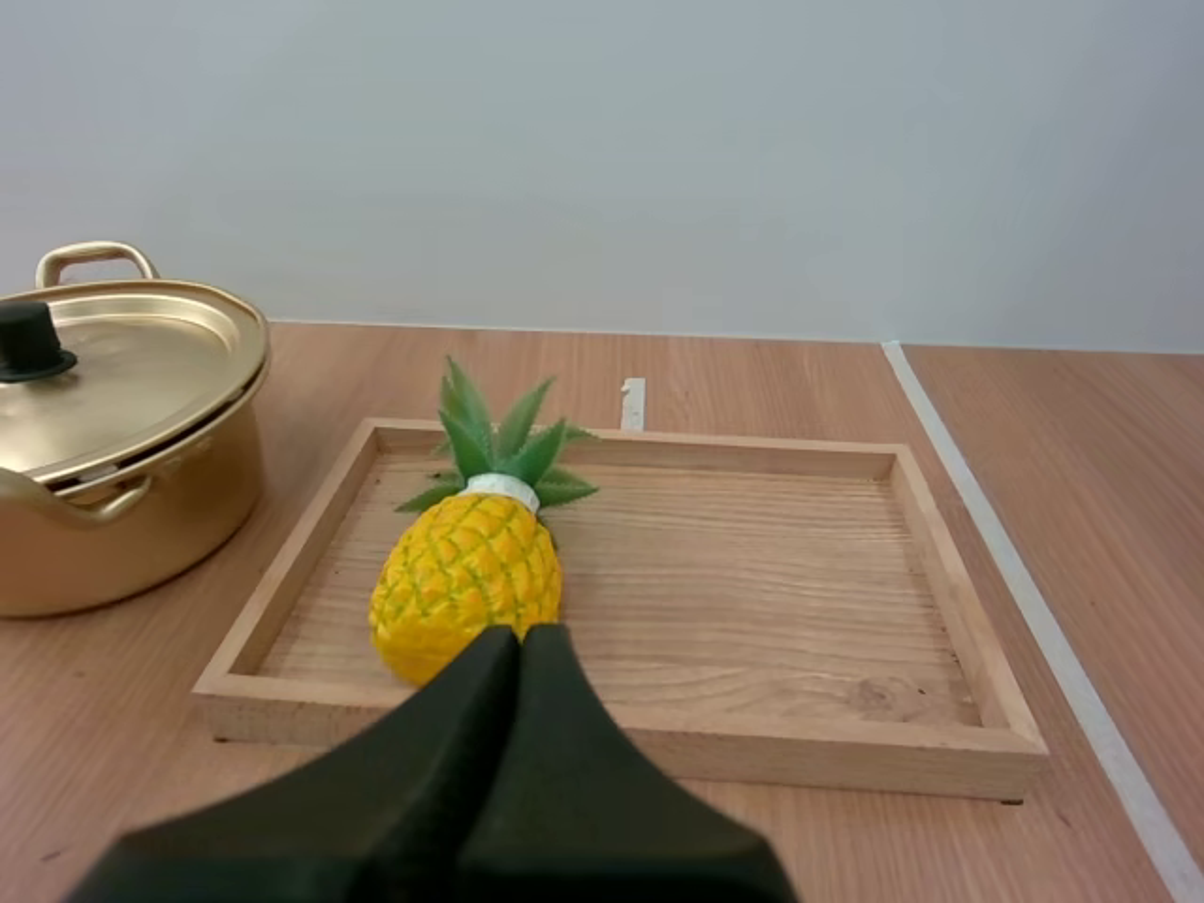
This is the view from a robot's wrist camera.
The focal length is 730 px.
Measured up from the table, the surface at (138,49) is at 163 mm.
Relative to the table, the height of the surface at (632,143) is 119 mm.
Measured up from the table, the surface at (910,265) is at 52 mm.
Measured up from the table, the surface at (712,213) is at 80 mm.
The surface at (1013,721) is 24 mm above the table.
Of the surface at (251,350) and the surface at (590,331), the surface at (251,350) is higher.
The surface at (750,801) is 0 mm above the table.
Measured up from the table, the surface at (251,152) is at 110 mm.
